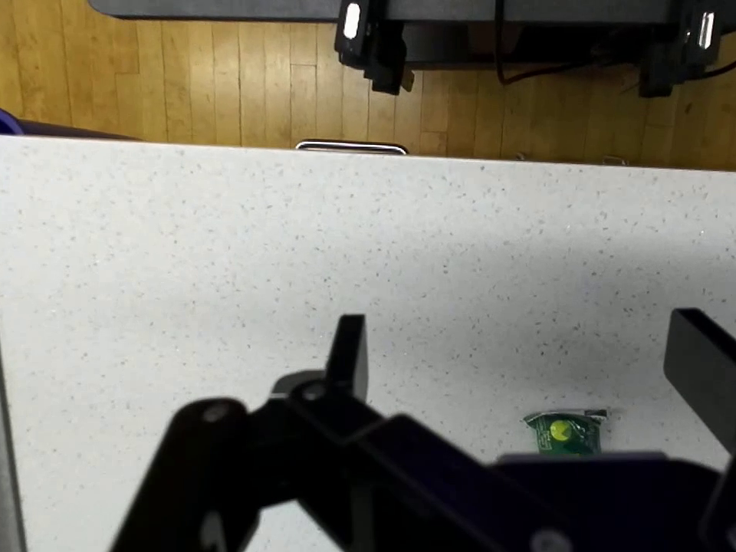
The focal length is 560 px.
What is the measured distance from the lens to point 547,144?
1180mm

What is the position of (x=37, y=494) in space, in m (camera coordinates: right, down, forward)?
(-0.282, 0.188, 0.506)

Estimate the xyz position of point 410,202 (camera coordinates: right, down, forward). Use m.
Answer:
(0.030, -0.051, 0.385)

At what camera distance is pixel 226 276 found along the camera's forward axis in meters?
0.424

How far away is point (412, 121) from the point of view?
1224 millimetres

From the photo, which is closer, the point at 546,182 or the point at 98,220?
the point at 546,182

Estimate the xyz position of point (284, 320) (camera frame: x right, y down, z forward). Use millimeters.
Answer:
(-62, 33, 424)

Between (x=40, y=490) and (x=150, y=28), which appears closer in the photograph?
(x=40, y=490)

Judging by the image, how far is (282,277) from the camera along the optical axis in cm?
41.6

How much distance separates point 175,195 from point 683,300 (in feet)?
1.193

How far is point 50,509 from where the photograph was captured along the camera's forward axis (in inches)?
19.99

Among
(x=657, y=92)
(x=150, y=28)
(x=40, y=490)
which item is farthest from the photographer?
(x=150, y=28)

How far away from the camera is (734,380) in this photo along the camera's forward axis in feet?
0.393

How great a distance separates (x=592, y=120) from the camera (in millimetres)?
1149

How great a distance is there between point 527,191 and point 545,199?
0.043 feet

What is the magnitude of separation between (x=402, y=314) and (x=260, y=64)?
101.9 cm

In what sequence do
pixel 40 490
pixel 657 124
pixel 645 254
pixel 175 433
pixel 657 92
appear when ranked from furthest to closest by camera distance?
1. pixel 657 124
2. pixel 40 490
3. pixel 657 92
4. pixel 645 254
5. pixel 175 433

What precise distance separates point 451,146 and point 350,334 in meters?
1.132

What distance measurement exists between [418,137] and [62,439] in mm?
938

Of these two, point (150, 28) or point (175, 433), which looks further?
point (150, 28)

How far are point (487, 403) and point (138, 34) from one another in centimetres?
124.3

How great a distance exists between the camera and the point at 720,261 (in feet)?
1.162

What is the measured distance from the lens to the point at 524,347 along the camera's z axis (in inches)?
15.50
